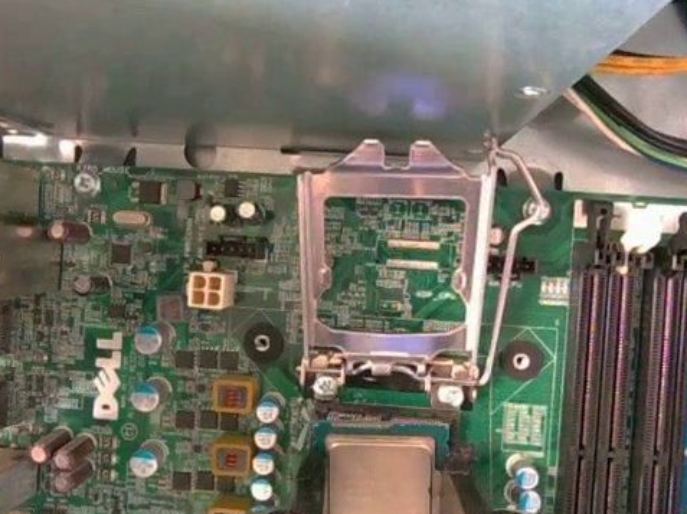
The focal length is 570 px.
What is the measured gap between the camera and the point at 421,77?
0.305ft

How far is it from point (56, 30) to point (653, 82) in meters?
0.163

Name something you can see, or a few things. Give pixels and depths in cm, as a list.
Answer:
- cpu (380, 494): 15.3 cm
- load plate (319, 262): 14.8 cm
- socket (383, 409): 16.1 cm
- motherboard (151, 278): 17.0 cm

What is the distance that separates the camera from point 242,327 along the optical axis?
16.9 centimetres

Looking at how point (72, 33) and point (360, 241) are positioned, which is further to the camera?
point (360, 241)

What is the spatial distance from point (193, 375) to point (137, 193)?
0.185 feet

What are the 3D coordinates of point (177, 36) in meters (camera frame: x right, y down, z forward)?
(-0.024, -0.031, 0.081)

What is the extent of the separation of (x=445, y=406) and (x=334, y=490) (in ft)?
0.128

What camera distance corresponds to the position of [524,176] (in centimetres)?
14.0

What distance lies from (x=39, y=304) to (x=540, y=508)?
0.159 metres

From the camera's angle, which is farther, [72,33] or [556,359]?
[556,359]

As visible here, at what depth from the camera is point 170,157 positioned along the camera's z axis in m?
0.178

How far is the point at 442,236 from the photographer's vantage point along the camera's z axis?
164 millimetres

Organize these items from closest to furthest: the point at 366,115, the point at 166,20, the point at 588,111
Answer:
the point at 166,20
the point at 366,115
the point at 588,111

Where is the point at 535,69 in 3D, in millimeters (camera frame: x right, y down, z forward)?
(29, -28, 85)

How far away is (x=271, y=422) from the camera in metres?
0.163

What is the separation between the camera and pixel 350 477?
15.3 cm

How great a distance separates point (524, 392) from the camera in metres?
0.164
